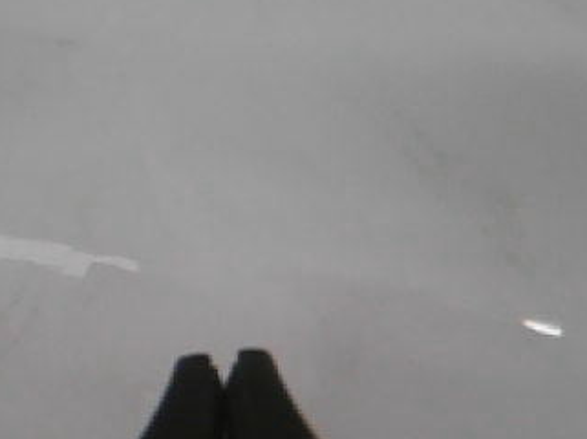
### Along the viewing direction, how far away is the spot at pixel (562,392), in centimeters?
18.0 cm

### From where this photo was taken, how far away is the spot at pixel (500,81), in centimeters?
18.5 cm

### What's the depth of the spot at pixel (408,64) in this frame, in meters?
0.192 m

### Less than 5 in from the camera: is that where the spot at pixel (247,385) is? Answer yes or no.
Yes

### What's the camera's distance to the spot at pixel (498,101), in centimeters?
18.5 cm

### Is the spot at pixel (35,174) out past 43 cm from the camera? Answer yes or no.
No

